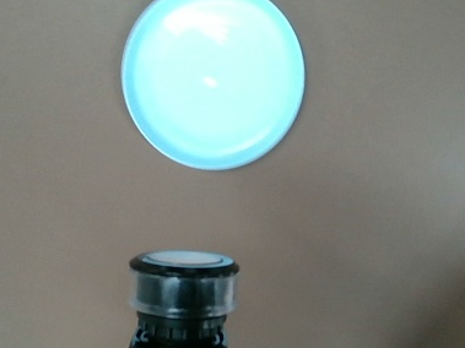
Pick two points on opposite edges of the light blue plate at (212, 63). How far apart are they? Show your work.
Real size: about 18.6 cm
Opposite edges: (122, 74), (303, 74)
Apparent size = 303 - 122 = 181 px
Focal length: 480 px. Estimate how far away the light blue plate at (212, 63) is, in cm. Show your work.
Depth = focal length * real size / apparent size = 480 * 18.6 / 181 = 49.3 cm
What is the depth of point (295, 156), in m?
0.52
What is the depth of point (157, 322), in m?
0.14
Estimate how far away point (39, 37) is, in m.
0.50
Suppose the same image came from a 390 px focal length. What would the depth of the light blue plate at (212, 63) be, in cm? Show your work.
Depth = focal length * real size / apparent size = 390 * 18.6 / 181 = 40.1 cm
